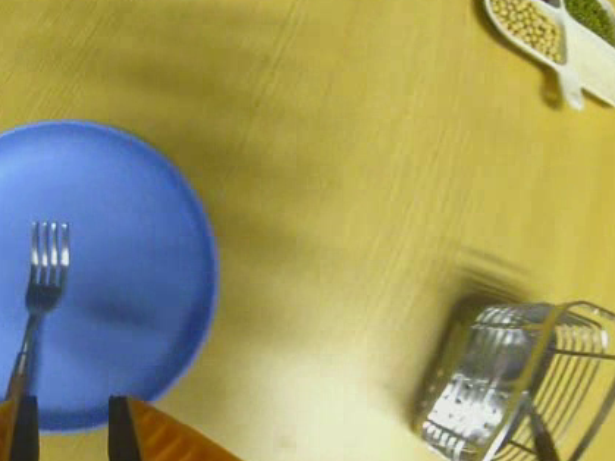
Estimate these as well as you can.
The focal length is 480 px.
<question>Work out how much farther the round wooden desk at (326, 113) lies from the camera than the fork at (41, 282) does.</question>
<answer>Estimated 4.4 centimeters.</answer>
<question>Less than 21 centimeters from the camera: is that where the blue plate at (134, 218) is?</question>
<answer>No.</answer>
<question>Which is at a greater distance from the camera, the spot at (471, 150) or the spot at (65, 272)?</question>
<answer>The spot at (471, 150), by depth.</answer>
